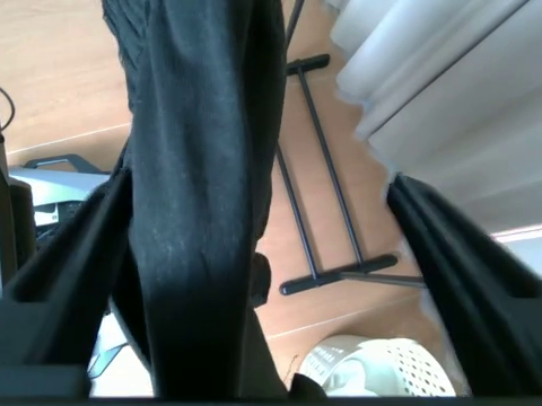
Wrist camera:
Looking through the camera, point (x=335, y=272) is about 1.26m away.
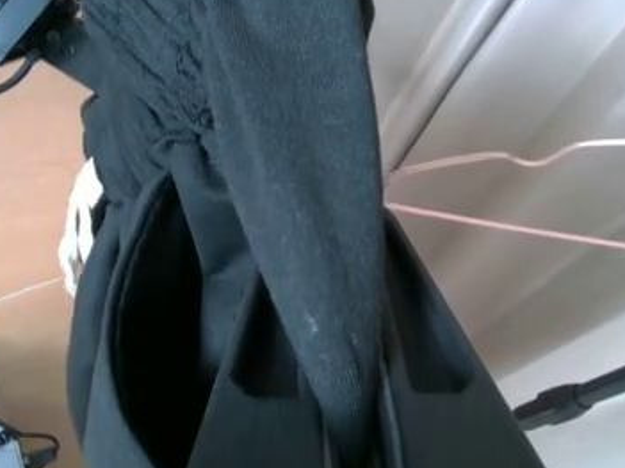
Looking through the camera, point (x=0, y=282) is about 1.29m away.
